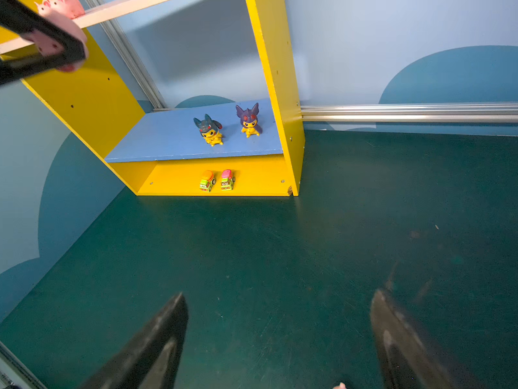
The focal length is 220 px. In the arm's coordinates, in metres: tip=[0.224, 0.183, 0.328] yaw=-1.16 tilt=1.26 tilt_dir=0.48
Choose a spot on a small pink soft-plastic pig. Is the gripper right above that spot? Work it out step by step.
Small pink soft-plastic pig: at (48, 46)
Spot straight below the gripper: (324, 384)
Error right in the picture ~ -0.149 m
Error up in the picture ~ 0.147 m
Picture right, in the arm's axes = (cos(yaw), sin(yaw)) = (cos(-1.16), sin(-1.16)) = (0.399, -0.917)
Picture up, in the arm's axes = (-sin(yaw), cos(yaw)) = (0.917, 0.399)
Move = error right * picture right + error up * picture up = -0.149 * (0.399, -0.917) + 0.147 * (0.917, 0.399) = (0.075, 0.195) m
Goal = tip + move = (0.224, 0.183) + (0.075, 0.195) = (0.299, 0.378) m
Distance to move = sqrt(0.075**2 + 0.195**2) = 0.209 m
Lined up (within 0.02 m)? 0.209 >= 0.02, so no
